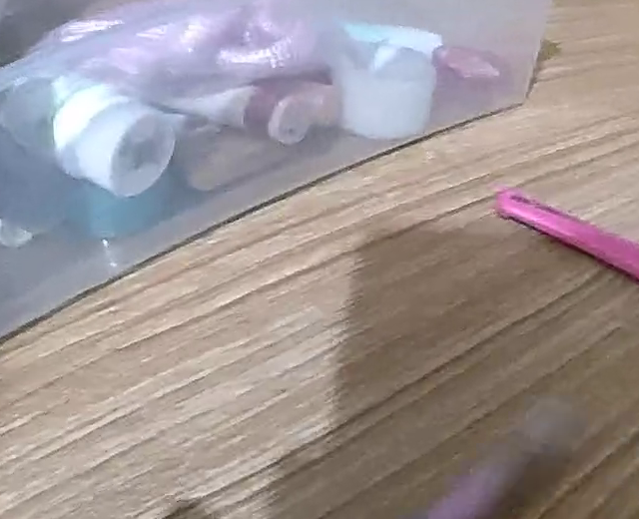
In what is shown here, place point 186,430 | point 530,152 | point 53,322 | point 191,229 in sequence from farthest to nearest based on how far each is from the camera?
point 530,152 → point 191,229 → point 53,322 → point 186,430

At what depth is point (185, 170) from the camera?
168 mm

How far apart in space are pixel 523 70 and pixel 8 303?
21.4 centimetres

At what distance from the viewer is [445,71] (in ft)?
0.69

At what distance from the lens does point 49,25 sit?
10.00 inches

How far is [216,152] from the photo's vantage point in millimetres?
172

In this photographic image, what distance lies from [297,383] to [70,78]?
3.60 inches

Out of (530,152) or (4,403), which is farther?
(530,152)

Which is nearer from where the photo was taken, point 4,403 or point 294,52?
point 4,403

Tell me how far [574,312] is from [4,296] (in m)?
0.16

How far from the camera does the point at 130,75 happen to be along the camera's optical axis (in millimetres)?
137

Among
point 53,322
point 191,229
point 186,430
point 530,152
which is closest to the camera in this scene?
point 186,430

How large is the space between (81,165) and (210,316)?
54 mm

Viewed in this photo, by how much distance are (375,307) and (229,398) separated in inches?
1.91

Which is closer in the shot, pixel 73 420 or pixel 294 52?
pixel 73 420

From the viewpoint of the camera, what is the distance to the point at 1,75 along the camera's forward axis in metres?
0.11

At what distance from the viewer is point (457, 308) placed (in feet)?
0.56

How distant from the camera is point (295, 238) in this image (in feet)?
0.62

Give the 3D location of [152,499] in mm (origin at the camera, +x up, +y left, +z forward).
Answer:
(-53, 38, 126)

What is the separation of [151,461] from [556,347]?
112 millimetres

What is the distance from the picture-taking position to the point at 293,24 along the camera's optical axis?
158 millimetres

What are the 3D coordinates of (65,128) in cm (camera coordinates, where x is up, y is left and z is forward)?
(3.3, 5.8, 13.3)

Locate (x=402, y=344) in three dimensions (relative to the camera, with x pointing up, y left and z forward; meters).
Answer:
(-0.022, -0.022, 0.160)
